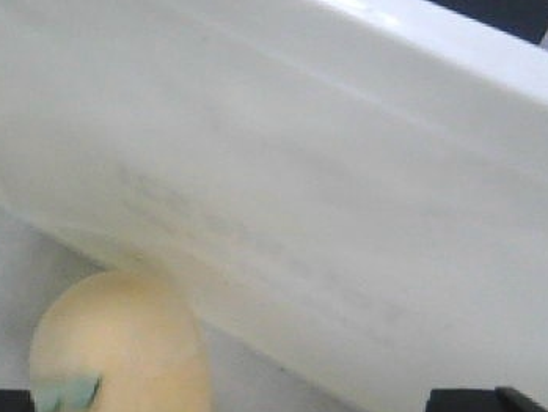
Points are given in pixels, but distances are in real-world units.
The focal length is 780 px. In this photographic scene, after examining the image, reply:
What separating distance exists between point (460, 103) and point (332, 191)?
0.051 m

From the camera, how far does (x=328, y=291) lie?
25.5 centimetres

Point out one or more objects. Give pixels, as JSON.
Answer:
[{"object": "yellow fruit", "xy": [124, 379]}]

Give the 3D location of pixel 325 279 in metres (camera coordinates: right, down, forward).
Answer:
(0.016, 0.023, 0.247)

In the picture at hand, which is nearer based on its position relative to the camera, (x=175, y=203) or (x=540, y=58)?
(x=540, y=58)

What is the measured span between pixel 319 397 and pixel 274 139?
0.610 feet

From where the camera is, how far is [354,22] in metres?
0.138

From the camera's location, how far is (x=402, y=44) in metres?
0.136

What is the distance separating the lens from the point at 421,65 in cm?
13.8

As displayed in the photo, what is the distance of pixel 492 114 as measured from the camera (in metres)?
0.138

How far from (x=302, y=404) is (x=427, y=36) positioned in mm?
222

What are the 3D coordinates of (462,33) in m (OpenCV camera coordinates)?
(0.036, -0.033, 0.154)

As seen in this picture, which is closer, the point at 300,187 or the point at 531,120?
the point at 531,120

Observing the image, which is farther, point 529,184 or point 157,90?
point 157,90

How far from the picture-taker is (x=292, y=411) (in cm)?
33.0

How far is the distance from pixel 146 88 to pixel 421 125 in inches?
3.00

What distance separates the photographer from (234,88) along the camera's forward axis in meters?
0.169

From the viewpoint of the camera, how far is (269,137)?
0.177 meters
